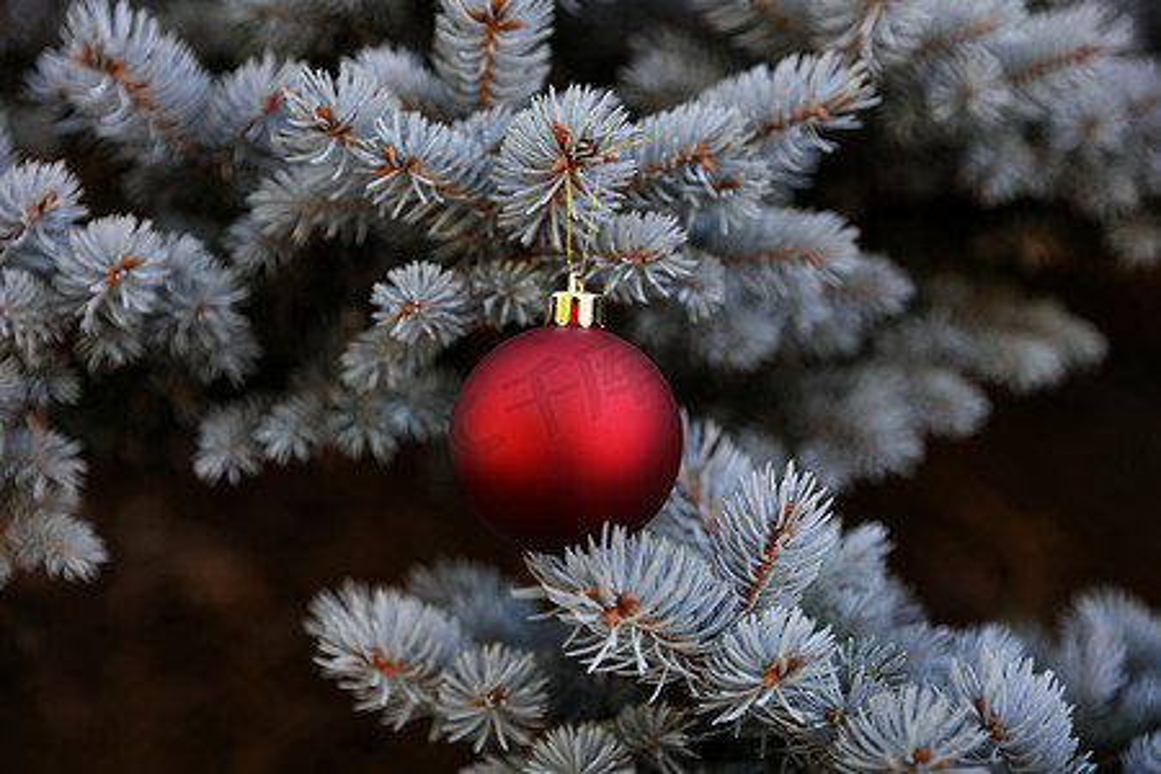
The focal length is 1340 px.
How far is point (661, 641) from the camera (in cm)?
34.1
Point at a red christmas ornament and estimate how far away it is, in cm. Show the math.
Location: (566, 432)
Edge pixels: (530, 548), (599, 297)
Size in the image = √((599 − 530)² + (548 − 297)²) = 260 px
True size ≈ 7.0 cm
Distance from the camera = focal length × true size / size in the image = 1340 × 7.0 / 260 = 36.1 cm
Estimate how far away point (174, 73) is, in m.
0.423
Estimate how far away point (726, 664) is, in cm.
33.6
